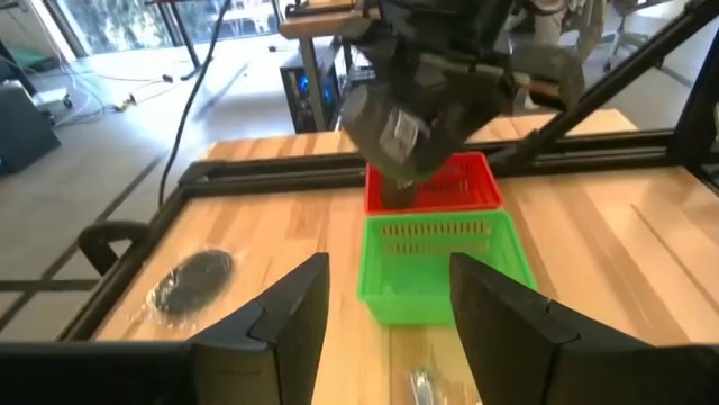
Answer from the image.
### If a perception system reported the black disc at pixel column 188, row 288's side relative to the gripper in the camera view with left and right swapped by a bug, which side would it report, left or right?
right

### Suppose two copies of the black disc slid sideways at the same speed in opposite directions. Which way, right or left, is the one that exits the photo last going?
right

